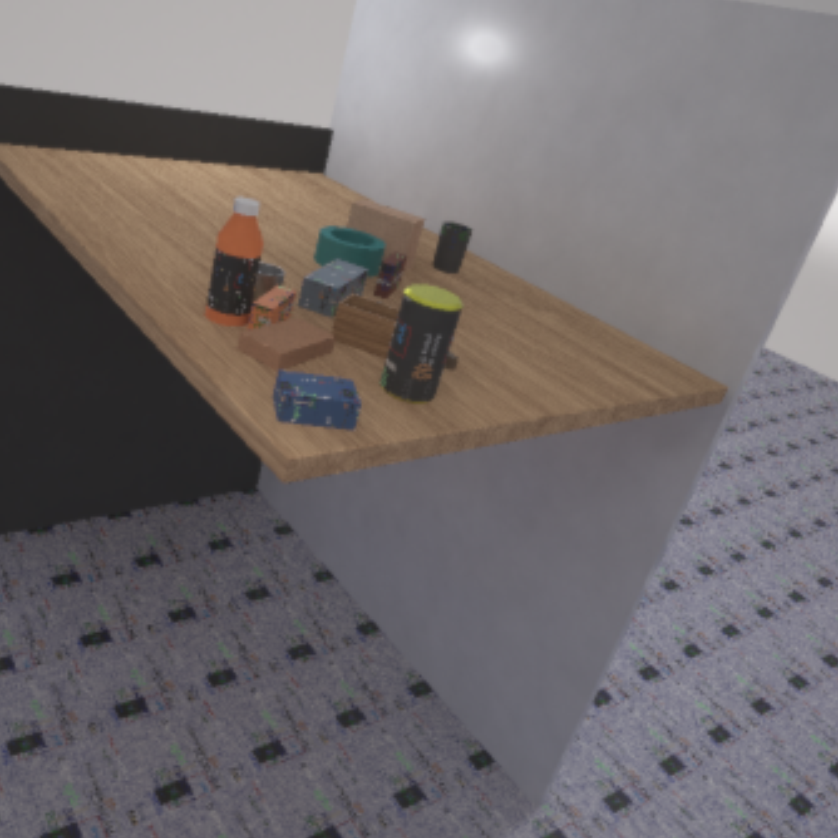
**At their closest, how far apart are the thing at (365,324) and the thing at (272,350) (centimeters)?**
3.4cm

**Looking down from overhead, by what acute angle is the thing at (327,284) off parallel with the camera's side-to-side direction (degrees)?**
74 deg

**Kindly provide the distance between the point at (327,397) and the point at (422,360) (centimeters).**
13.8cm

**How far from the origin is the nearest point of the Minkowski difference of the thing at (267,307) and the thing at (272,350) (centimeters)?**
1.0cm

